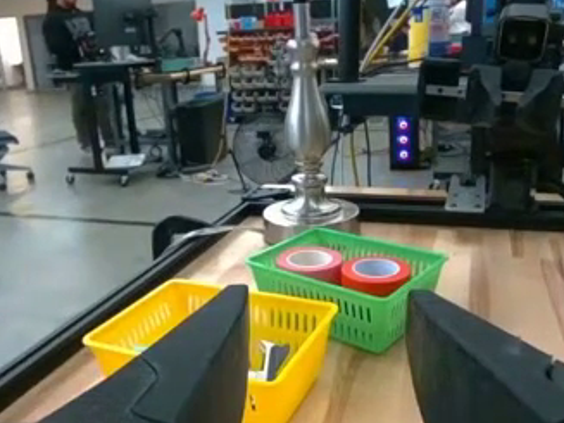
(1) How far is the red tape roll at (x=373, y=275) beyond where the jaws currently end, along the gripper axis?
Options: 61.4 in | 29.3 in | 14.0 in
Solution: 14.0 in
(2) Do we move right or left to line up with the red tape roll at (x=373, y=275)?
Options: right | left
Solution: right
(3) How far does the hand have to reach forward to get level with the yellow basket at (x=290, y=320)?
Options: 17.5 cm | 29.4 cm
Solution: 29.4 cm
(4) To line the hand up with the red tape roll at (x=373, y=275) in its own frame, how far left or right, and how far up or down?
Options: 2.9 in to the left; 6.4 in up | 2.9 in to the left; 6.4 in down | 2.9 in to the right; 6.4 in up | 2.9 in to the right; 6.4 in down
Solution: 2.9 in to the right; 6.4 in down
